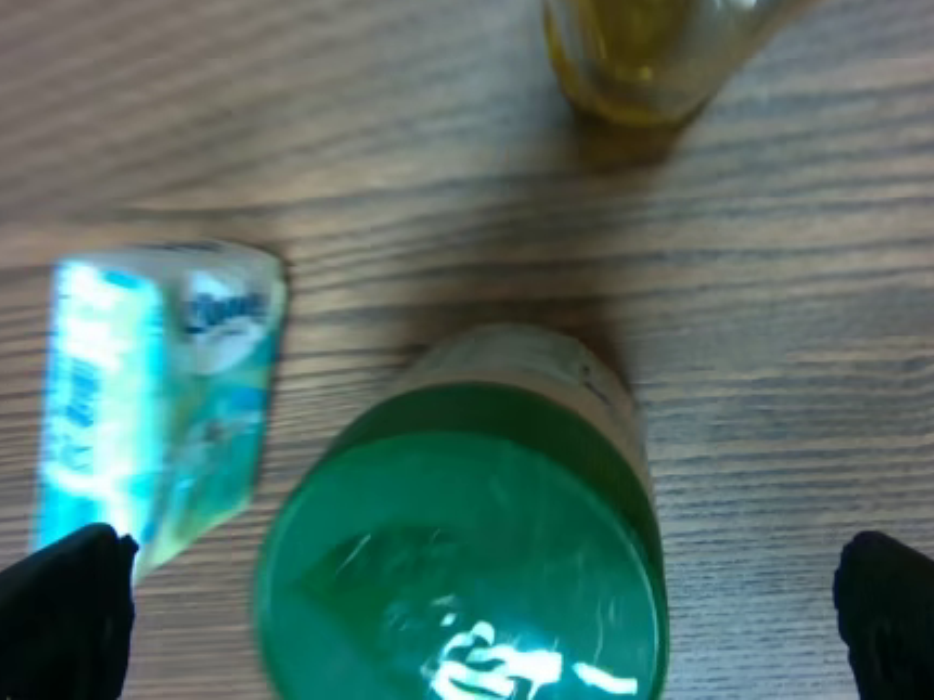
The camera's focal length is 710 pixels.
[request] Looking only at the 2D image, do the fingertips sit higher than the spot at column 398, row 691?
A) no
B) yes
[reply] B)
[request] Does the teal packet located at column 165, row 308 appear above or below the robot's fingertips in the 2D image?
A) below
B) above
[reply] B)
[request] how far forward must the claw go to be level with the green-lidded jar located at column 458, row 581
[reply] 0.7 cm
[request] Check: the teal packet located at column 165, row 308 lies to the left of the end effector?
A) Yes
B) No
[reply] A)
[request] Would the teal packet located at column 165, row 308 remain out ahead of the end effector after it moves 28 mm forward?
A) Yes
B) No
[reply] A)
